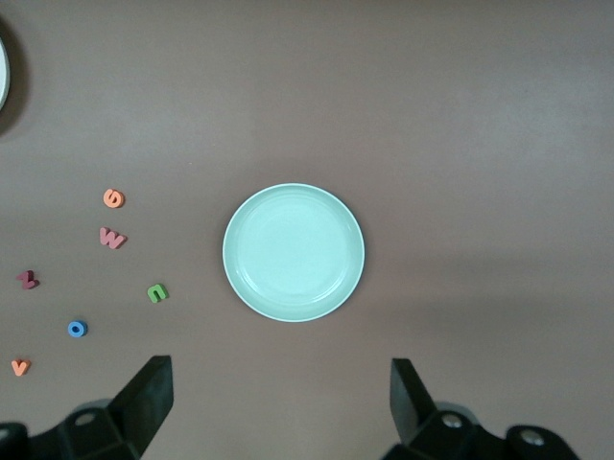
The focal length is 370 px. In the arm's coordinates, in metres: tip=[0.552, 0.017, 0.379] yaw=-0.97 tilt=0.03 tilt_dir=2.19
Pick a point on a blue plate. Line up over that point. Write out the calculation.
Blue plate: at (293, 253)
Spot straight below the gripper: (306, 242)
Gap right in the image ≈ -0.021 m
Gap up in the image ≈ -0.016 m
Image right, in the arm's axes = (cos(yaw), sin(yaw)) = (cos(-0.97), sin(-0.97)) = (0.565, -0.825)
Image up, in the arm's axes = (-sin(yaw), cos(yaw)) = (0.825, 0.565)
Move = gap right × image right + gap up × image up = -0.021 × (0.565, -0.825) + (-0.016) × (0.825, 0.565) = (-0.025, 0.008) m
New position = tip + move = (0.552, 0.017) + (-0.025, 0.008) = (0.527, 0.025) m
Length of the move = √((-0.025)² + 0.008²) = 0.026 m
Lined up before moving (within 0.02 m)? 0.026 ≥ 0.02, so no
